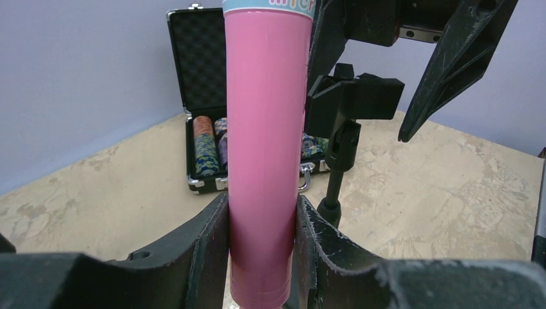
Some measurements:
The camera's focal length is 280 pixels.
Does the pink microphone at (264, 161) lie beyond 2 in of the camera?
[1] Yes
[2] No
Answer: 1
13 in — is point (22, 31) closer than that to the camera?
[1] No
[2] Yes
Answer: 1
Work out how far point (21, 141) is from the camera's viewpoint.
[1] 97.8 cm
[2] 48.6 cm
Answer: 2
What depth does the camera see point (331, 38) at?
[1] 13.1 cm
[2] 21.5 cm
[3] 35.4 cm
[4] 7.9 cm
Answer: 2
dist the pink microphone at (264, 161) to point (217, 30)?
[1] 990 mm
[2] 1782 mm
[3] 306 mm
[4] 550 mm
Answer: 4
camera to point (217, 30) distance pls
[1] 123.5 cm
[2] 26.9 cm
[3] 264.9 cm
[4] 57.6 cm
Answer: 4
